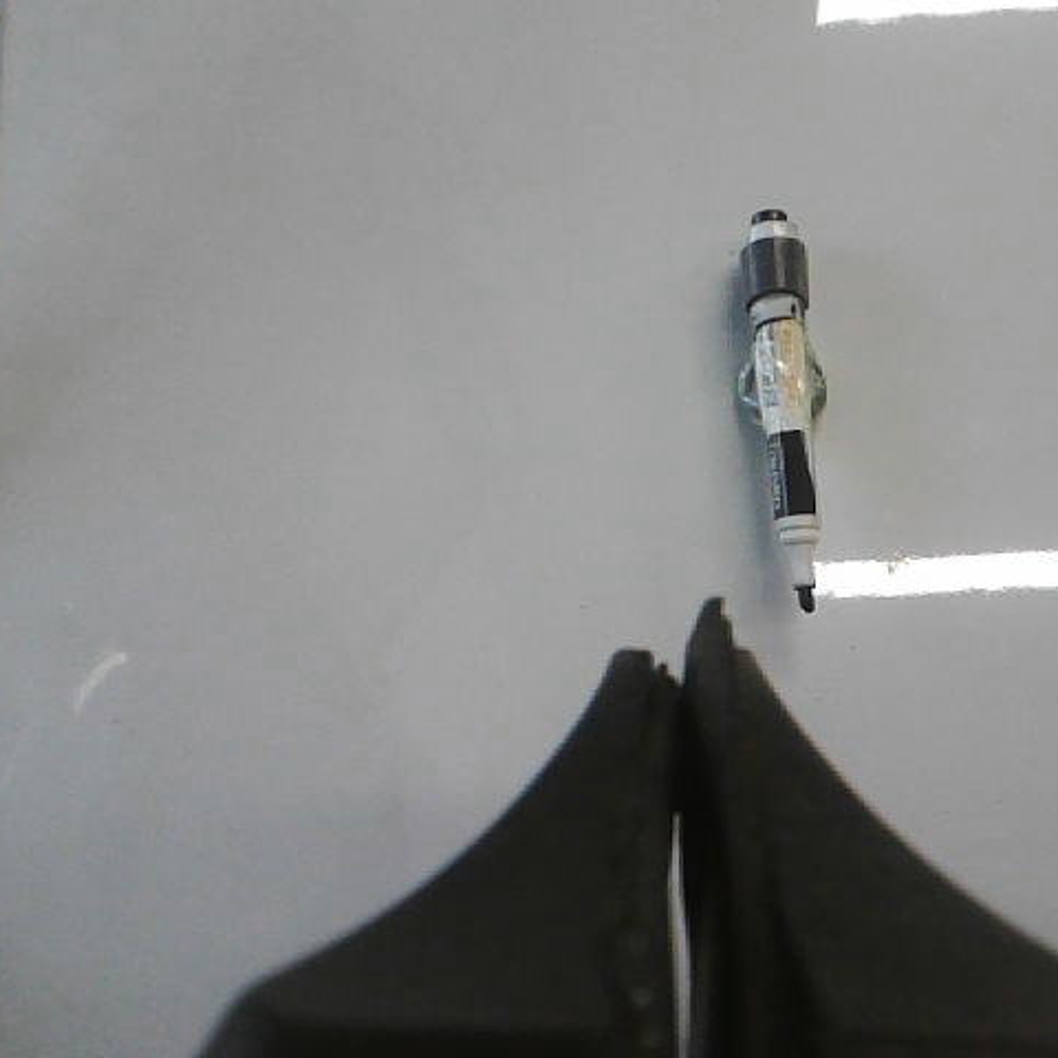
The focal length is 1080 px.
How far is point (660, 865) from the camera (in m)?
0.08
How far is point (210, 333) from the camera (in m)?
0.40
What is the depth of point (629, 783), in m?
0.09
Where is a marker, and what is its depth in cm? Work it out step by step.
Position in the image: (781, 380)
Edge pixels: (782, 212), (782, 547)
Span in the image = 547 - 212 = 335 px
Real span ≈ 11.2 cm
Depth = focal length · real span / span in the image = 1080 · 11.2 / 335 = 36.1 cm
